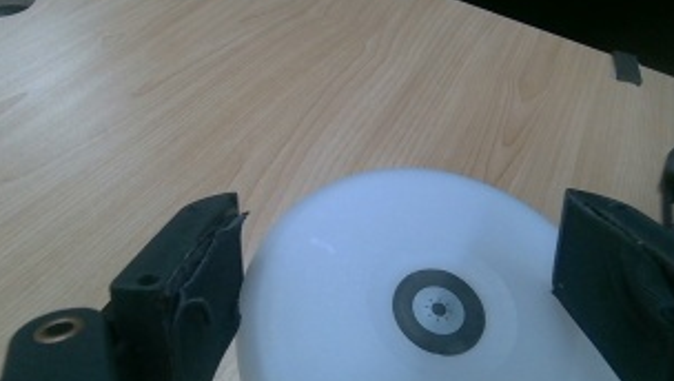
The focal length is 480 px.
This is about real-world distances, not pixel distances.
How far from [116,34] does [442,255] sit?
0.329 m

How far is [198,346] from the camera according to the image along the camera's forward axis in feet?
0.237

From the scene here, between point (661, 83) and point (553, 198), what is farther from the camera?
point (661, 83)

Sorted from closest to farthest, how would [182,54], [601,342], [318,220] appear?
[601,342] < [318,220] < [182,54]

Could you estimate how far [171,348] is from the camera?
0.214ft

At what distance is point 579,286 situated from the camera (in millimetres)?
85

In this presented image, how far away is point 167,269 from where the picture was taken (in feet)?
0.223

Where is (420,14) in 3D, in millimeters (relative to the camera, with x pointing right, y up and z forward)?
(74, 156, 425)

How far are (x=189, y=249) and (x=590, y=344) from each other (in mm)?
71

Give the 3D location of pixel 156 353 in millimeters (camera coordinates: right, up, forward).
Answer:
(-25, -22, 65)

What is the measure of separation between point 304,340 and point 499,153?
0.835ft

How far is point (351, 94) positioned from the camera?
33.7 centimetres

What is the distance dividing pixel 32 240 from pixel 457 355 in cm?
21.8

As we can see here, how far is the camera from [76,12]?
36.1 centimetres

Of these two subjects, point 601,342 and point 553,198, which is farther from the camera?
point 553,198

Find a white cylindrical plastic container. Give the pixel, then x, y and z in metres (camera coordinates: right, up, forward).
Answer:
(433, 355), at (0.019, -0.032, 0.093)

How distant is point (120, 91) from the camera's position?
30.8 cm

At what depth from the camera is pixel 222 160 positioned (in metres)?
0.281
